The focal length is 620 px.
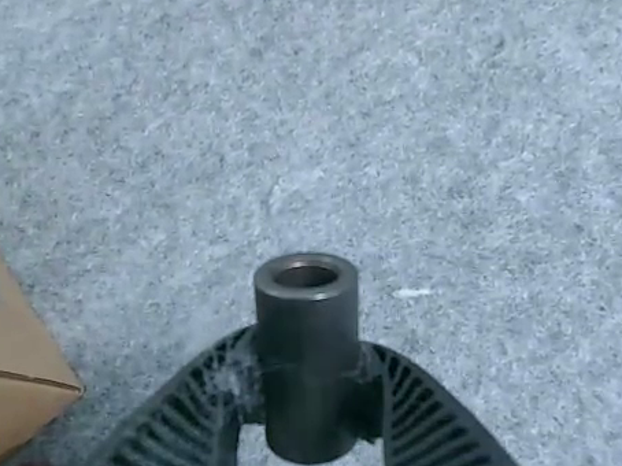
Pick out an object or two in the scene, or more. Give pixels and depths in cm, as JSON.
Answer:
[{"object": "held sleeve", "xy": [304, 313], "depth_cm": 10.6}]

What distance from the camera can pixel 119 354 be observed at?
23.3 cm

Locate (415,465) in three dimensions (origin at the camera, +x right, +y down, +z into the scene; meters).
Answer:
(0.015, 0.034, 0.091)

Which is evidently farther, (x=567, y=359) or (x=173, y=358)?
(x=173, y=358)

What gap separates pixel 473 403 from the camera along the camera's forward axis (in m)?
0.203

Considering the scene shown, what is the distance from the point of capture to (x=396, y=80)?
0.822 ft

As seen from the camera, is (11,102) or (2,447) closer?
(2,447)

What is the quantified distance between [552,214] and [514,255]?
0.83 inches

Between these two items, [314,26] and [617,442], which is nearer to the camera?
[617,442]

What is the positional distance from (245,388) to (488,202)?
14.2 cm

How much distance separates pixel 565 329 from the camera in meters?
0.205

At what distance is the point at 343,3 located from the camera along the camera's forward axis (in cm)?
26.9

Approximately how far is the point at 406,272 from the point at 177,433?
138 mm

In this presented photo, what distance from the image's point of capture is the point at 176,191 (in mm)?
253

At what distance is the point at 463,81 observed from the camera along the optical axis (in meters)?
0.245

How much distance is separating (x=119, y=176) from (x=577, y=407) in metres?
0.194

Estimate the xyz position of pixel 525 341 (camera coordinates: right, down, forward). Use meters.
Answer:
(0.073, 0.037, 0.206)

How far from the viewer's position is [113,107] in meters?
0.273
